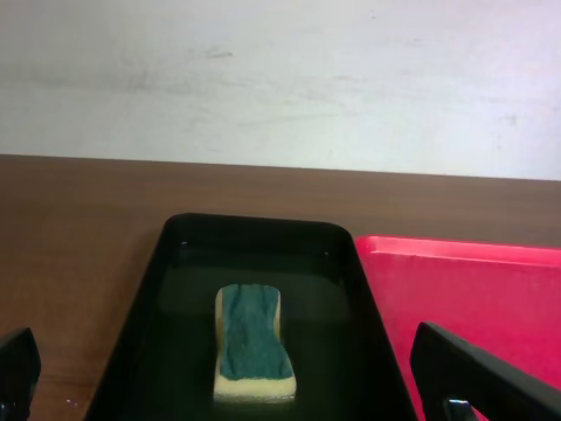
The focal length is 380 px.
| the red tray seen at (511, 296) lateral side vs the fingertips | Right |
| sideways offset of the sponge seen at (254, 379) from fingertips | 1.8 centimeters right |
| L/R of the narrow black tray seen at (217, 252) w.r.t. gripper | Left |
| fingertips to the sponge seen at (254, 379) along approach axis | 10.8 centimeters |
| wrist-cam vertical offset from the tool axis to the sponge seen at (254, 379) | 14.1 centimeters down |
